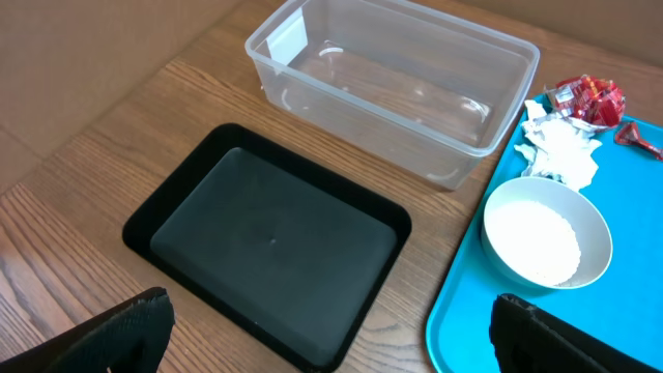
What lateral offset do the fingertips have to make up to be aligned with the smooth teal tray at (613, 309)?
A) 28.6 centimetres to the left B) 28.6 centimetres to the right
B)
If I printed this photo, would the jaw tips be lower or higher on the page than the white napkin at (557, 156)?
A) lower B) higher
A)
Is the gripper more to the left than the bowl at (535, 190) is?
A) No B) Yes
B)
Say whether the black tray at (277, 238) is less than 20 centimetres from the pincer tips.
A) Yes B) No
B)
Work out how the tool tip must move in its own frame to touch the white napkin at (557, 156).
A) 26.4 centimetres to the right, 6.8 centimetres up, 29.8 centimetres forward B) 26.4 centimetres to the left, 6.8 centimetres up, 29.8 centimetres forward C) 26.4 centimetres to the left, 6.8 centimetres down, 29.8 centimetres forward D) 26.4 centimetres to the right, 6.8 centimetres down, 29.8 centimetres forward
D)
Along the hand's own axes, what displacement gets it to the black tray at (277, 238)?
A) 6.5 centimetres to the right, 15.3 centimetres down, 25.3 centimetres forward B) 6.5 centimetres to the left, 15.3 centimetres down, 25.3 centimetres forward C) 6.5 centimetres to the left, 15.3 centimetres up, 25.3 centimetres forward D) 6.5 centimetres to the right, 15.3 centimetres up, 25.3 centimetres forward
B)
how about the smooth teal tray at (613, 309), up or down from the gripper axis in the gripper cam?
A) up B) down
B)
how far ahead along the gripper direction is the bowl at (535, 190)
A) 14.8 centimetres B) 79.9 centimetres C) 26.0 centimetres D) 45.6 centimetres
C)
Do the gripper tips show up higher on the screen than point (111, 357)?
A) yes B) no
A)
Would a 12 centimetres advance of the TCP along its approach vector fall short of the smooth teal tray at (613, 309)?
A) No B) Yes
B)
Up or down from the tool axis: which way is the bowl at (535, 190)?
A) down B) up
A)
